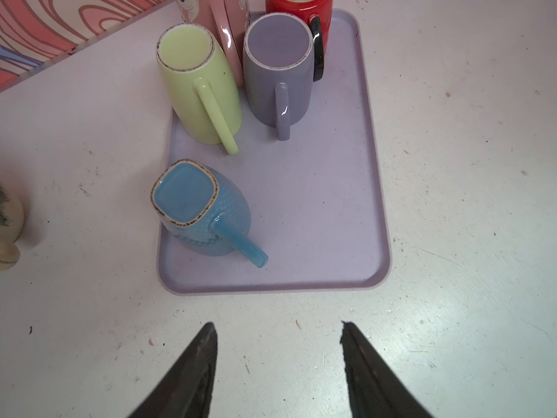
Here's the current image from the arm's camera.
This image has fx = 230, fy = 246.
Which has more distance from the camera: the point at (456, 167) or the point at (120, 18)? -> the point at (120, 18)
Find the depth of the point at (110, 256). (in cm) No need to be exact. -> around 28cm
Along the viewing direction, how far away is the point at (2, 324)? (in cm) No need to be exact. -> around 27cm
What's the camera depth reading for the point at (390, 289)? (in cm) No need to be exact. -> around 27cm
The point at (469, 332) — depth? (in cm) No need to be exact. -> around 26cm
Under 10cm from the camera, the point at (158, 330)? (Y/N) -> N
